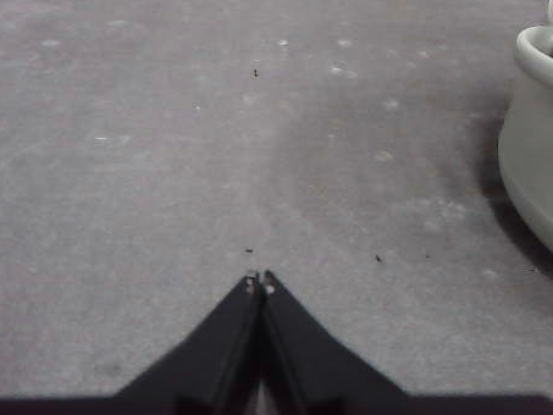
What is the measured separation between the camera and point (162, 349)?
25.8 cm

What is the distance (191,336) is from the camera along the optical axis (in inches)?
3.87

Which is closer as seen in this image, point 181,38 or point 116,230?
point 116,230

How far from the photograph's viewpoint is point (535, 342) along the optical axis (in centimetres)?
27.2

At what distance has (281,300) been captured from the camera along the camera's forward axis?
0.113 metres

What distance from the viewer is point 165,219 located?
0.333m

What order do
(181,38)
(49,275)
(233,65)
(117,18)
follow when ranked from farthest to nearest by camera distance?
(117,18) > (181,38) > (233,65) > (49,275)

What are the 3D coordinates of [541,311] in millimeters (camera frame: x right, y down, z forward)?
(133, 52, 287)

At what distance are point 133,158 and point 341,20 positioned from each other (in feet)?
1.160

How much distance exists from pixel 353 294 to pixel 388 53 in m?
0.342

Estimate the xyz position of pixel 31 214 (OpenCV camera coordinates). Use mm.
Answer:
(-148, 4, 332)

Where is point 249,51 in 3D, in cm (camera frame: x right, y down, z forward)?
(-2.7, -15.7, 55.1)

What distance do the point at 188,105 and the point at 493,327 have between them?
28.7cm

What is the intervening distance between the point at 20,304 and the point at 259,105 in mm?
253

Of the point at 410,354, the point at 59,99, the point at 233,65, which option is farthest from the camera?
the point at 233,65

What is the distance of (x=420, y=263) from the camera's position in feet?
1.027

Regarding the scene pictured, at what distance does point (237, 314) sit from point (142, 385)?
0.027 m

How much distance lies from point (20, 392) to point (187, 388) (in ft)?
0.631

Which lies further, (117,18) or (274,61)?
(117,18)

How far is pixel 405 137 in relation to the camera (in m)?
0.425

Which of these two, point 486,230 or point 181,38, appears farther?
point 181,38

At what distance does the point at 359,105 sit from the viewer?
1.524 ft

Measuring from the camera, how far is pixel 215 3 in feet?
2.198
